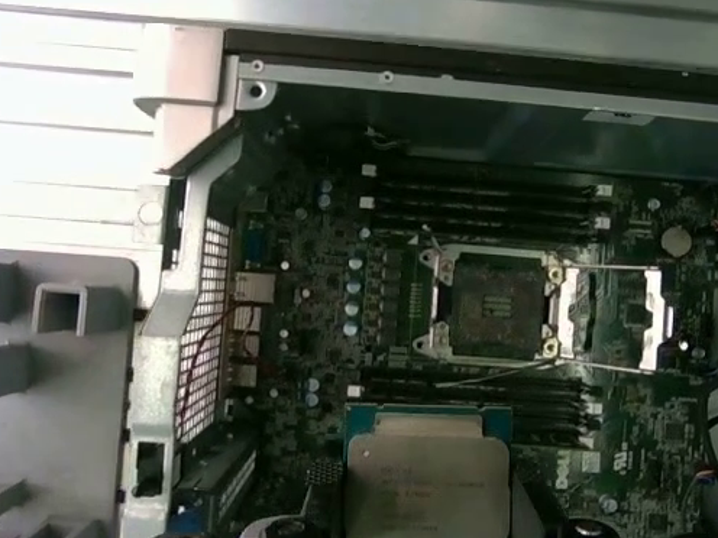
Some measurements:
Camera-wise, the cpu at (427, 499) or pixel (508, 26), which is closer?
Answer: The cpu at (427, 499).
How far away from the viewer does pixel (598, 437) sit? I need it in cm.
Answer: 35.8 cm.
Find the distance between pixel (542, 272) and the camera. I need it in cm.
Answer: 36.0 cm.
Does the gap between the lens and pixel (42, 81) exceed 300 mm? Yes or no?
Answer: Yes.
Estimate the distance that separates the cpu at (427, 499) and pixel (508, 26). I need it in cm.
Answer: 34.3 cm.
